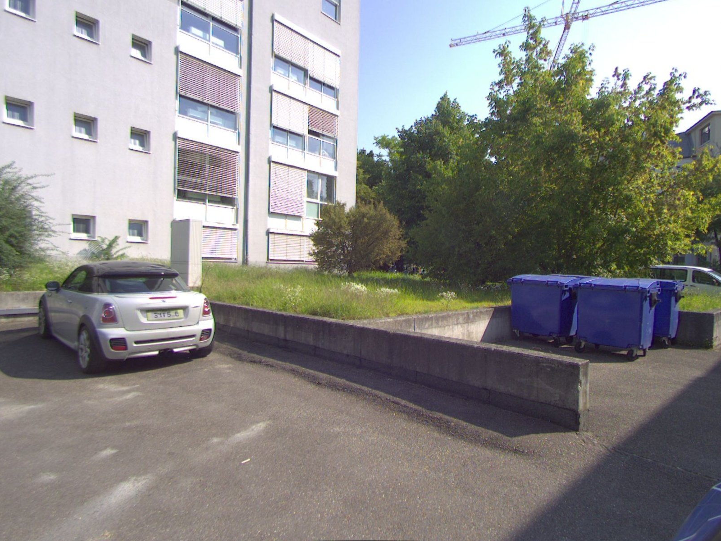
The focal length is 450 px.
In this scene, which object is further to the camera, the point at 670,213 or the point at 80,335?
the point at 670,213

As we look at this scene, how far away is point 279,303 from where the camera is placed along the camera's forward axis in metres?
7.95

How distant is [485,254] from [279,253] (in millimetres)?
10135

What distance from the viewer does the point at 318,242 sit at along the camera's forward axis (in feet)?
59.0

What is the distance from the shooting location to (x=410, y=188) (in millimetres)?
31265

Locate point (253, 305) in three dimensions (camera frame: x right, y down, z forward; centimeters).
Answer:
(-192, 60, 803)

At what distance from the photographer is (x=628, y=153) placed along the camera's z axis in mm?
12422

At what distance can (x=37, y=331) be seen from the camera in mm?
7949

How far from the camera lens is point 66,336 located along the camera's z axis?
682 centimetres

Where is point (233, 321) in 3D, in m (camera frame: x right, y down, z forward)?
(-2.32, 0.89, 8.23)

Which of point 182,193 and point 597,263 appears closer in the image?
point 597,263

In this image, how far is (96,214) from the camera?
14.6 m

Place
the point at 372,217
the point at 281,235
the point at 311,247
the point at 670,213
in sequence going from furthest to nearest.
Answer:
the point at 311,247 → the point at 281,235 → the point at 372,217 → the point at 670,213

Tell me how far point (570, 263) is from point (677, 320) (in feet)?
16.4

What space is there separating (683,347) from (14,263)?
13.3m

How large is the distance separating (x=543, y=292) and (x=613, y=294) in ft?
4.18

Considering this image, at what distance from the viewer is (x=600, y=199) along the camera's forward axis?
12.9 metres

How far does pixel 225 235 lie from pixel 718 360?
16.0m

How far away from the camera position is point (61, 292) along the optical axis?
22.6 feet

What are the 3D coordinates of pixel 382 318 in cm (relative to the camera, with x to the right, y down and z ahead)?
(33, 67, 660)

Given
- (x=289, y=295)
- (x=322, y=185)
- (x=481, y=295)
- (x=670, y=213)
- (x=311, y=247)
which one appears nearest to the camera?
(x=289, y=295)

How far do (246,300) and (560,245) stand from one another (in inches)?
407

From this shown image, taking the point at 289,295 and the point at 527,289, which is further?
the point at 527,289
